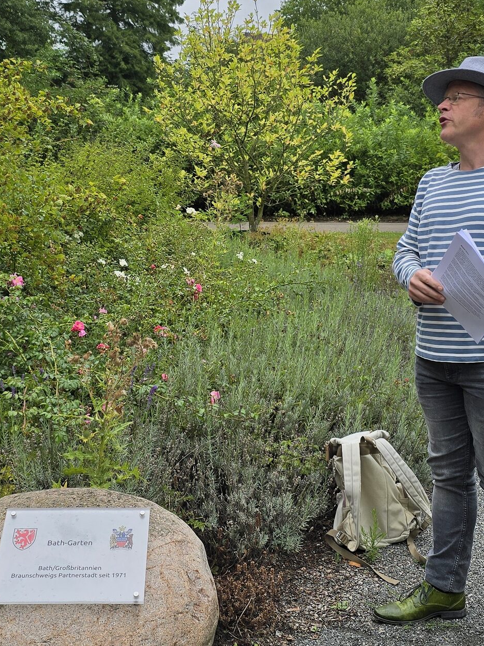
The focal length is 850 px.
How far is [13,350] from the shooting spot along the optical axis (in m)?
4.53

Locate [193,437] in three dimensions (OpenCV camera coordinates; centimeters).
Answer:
(-24, 53, 414)

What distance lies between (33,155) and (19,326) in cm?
244

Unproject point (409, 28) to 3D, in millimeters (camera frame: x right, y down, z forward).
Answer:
(6845, -12094, 33870)

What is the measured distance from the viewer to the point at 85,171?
9.39 metres

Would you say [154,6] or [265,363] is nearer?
[265,363]

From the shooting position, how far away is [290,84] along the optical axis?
11.8m

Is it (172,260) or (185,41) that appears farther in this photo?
(185,41)

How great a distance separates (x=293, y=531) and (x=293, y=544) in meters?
0.06

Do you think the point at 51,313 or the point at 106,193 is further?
the point at 106,193

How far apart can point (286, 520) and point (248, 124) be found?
29.5ft

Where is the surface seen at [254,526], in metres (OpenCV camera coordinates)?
(0.04, 0.83, 3.67)

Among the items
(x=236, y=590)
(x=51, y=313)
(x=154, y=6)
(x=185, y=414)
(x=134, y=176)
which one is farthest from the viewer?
(x=154, y=6)

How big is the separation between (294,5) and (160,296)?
4872cm

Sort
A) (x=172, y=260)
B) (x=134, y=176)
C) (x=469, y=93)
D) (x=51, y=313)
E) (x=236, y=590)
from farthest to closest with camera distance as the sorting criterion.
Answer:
(x=134, y=176) > (x=172, y=260) > (x=51, y=313) > (x=236, y=590) > (x=469, y=93)

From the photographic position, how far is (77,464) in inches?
127

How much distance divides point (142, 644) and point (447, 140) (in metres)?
1.92

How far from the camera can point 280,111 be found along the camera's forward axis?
39.0 ft

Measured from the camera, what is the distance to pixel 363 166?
1766 centimetres

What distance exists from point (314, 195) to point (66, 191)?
1170 centimetres

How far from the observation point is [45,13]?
31914mm

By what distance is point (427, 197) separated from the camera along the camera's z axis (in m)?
2.96

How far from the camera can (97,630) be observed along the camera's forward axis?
2.80 meters
